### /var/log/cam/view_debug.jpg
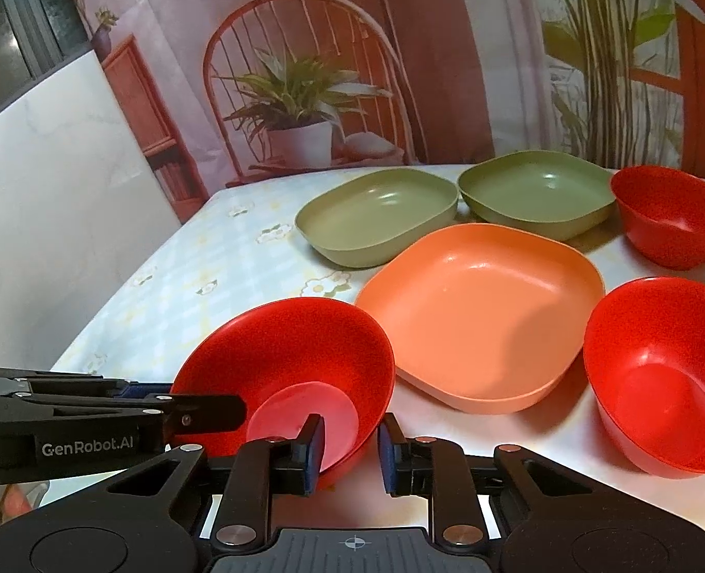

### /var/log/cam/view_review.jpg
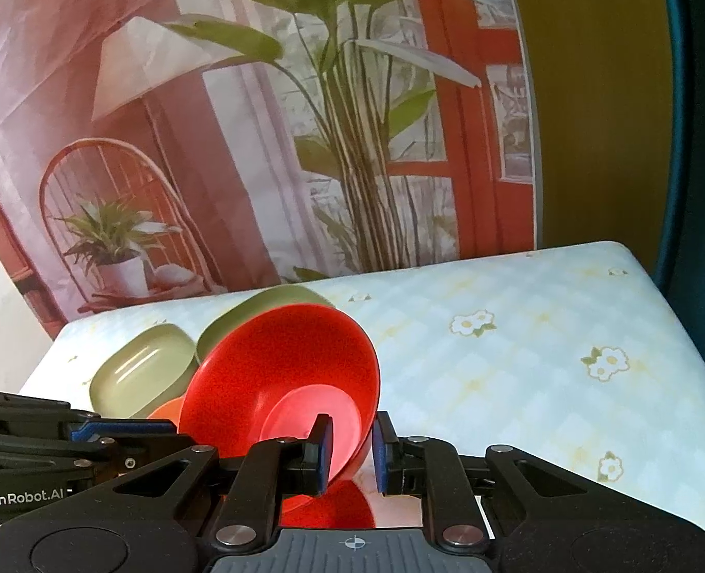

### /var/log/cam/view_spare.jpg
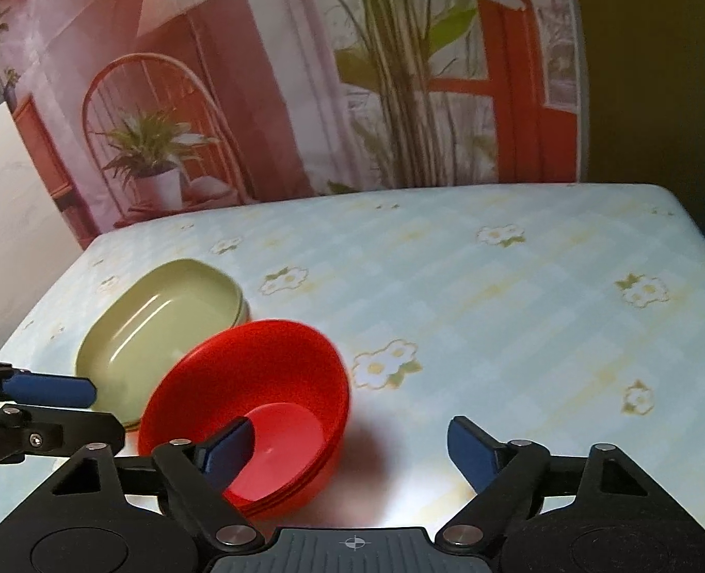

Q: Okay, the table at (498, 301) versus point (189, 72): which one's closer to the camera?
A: table at (498, 301)
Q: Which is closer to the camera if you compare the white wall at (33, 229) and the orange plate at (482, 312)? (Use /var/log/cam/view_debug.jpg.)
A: orange plate
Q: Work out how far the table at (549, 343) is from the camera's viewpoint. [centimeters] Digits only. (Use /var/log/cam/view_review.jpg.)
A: 31.7
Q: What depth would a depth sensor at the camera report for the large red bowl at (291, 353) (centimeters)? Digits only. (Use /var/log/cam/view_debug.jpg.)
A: 20.1
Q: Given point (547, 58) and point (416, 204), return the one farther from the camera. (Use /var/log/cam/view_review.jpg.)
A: point (416, 204)
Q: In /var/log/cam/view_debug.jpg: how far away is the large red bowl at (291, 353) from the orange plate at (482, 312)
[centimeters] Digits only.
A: 13.2
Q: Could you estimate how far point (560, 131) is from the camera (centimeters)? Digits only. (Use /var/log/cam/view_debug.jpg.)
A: 45.0
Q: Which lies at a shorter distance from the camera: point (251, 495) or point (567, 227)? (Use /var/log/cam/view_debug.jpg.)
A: point (251, 495)
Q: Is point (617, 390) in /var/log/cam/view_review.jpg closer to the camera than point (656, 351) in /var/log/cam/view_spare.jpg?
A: no
